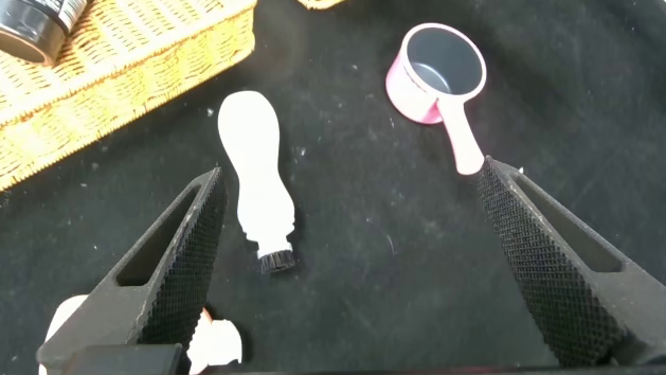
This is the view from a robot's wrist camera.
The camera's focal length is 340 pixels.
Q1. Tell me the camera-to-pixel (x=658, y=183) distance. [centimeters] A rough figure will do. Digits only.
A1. 41

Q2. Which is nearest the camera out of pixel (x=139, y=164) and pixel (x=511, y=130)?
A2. pixel (x=139, y=164)

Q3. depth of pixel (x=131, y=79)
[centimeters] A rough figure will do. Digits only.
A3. 25

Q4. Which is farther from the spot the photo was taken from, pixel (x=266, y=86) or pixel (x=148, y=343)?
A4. pixel (x=266, y=86)

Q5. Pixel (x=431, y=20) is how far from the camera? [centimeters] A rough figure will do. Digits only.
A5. 42

